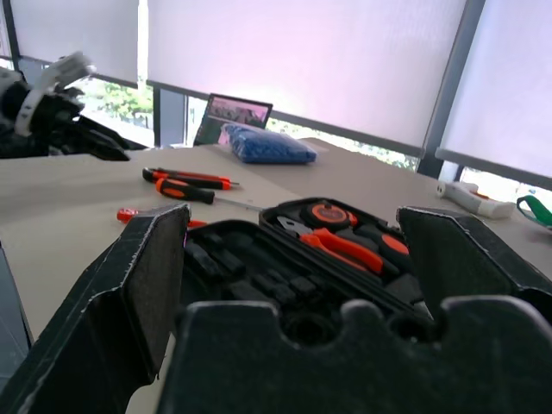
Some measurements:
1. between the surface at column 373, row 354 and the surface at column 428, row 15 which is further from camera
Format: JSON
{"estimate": "surface at column 428, row 15"}
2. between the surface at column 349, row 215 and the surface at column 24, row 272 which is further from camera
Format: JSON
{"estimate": "surface at column 349, row 215"}
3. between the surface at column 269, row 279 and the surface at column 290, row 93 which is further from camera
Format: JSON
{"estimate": "surface at column 290, row 93"}
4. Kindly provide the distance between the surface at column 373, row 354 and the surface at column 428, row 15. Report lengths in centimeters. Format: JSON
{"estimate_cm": 99}
